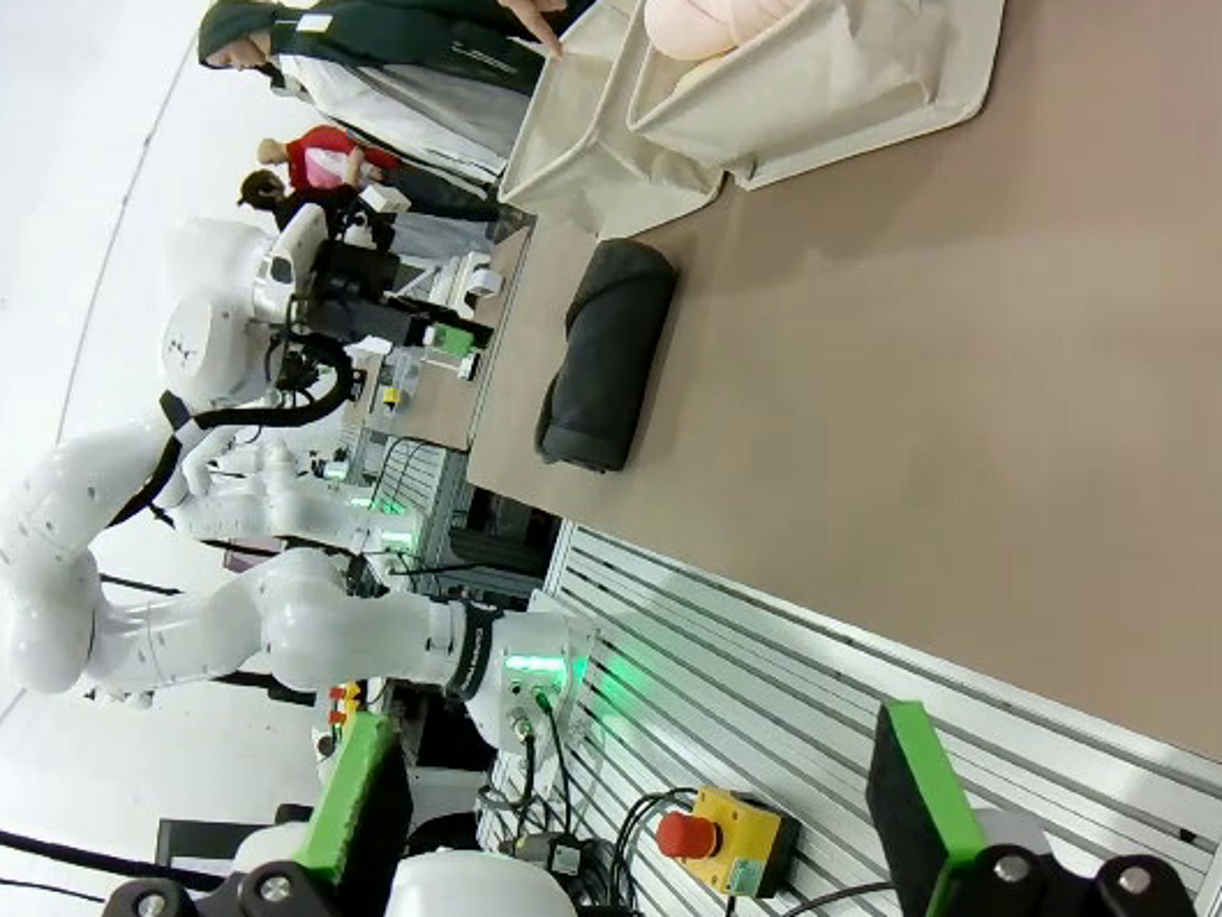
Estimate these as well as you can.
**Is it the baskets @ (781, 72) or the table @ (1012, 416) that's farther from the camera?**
The baskets.

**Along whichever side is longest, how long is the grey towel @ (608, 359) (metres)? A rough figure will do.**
0.21 m.

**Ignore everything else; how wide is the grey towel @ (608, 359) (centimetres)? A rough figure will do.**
8 cm.

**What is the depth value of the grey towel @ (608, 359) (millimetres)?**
717 mm.

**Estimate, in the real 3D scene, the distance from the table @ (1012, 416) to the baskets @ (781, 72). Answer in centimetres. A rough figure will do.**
26 cm.

